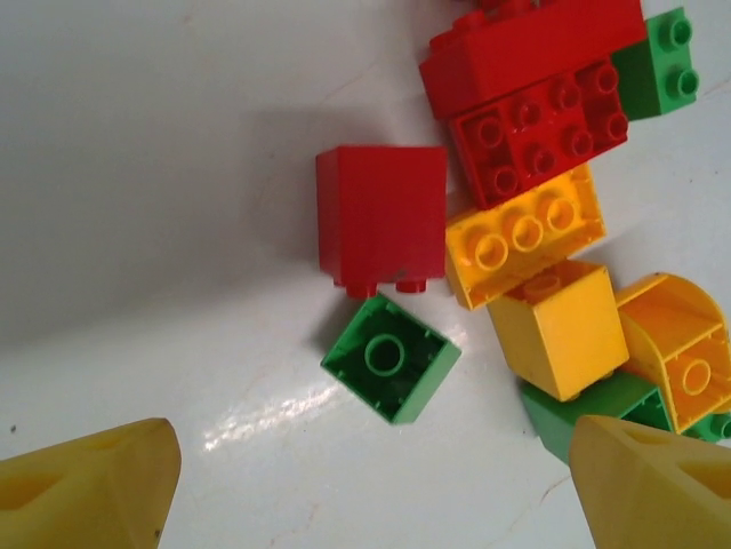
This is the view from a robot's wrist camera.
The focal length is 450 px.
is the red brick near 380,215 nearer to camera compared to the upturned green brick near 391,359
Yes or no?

yes

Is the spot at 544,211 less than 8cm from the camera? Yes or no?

no

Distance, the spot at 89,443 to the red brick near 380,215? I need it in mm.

Looks like 82mm.

